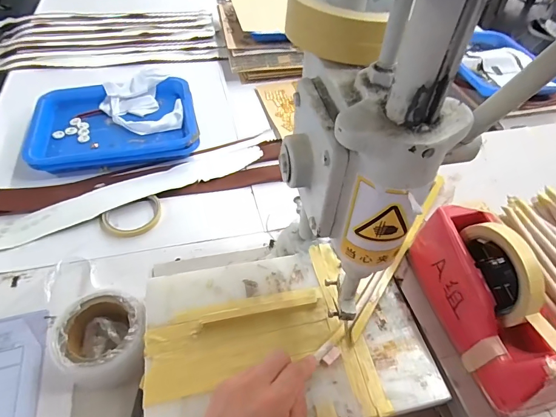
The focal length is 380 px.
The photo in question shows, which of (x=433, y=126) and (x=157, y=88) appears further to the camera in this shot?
(x=157, y=88)

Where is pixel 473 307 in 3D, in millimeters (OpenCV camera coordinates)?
(195, 99, 377)

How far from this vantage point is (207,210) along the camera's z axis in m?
0.606

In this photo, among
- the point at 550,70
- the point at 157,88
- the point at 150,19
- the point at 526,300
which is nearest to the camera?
the point at 550,70

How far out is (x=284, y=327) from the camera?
0.417 meters

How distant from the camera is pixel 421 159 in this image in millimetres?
224

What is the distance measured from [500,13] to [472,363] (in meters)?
2.344

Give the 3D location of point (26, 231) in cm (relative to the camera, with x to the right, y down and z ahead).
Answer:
(-36.7, 3.3, 55.3)

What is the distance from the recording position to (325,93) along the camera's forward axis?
28.2 cm

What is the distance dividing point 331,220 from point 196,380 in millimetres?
222

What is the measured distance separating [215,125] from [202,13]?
47.3 centimetres

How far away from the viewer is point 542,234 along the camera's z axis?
0.441 m

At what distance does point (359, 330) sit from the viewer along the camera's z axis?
416mm

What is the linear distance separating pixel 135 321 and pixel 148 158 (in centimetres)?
31.3

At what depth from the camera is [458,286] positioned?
0.393 m

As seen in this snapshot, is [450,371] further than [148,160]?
No

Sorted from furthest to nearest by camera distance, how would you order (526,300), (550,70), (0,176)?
(0,176) > (526,300) > (550,70)

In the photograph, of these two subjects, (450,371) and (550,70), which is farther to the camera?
(450,371)

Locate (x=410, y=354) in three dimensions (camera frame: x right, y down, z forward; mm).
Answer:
(142, 156, 405)

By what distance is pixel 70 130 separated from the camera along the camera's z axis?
2.246 ft

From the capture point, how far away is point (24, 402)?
413 mm

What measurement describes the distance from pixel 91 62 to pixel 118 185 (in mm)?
419

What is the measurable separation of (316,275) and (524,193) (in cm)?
37.1
